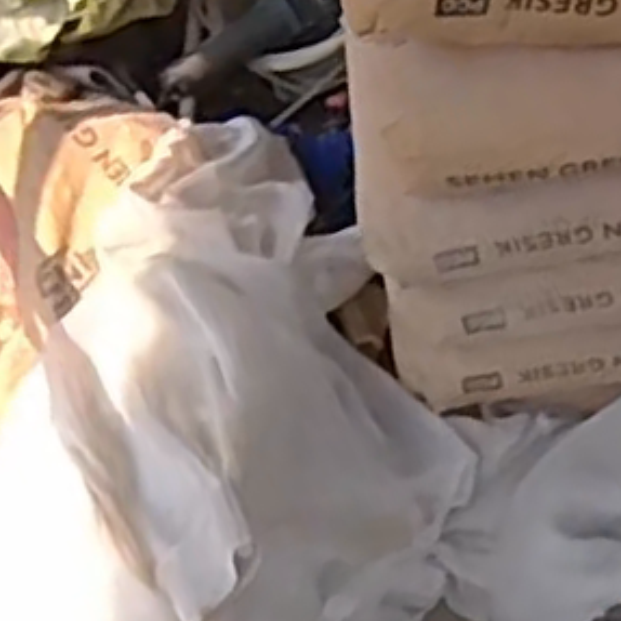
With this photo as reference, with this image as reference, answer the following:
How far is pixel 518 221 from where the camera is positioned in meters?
1.20

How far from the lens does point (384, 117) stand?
3.669 feet

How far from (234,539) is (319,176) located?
78.8 centimetres

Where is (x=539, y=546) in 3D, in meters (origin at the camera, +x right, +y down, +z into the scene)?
(0.235, 0.241, 1.340)

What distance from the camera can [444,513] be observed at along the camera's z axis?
4.542 ft

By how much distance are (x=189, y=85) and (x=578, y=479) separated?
0.72 metres

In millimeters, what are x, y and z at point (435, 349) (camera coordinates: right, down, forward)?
(128, 40, 1330)

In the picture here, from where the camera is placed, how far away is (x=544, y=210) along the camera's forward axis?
118.3 cm

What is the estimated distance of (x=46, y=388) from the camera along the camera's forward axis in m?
1.26

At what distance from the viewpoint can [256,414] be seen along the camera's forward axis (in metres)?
1.18

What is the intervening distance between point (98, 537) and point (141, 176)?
0.42 m

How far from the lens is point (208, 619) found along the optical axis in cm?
112.6

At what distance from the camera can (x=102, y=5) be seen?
1.56 meters

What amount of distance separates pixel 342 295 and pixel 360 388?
0.11m

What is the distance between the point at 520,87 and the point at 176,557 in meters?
0.49

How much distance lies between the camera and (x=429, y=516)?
1.38 meters

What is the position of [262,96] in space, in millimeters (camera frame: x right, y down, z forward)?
(-64, -289, 1754)
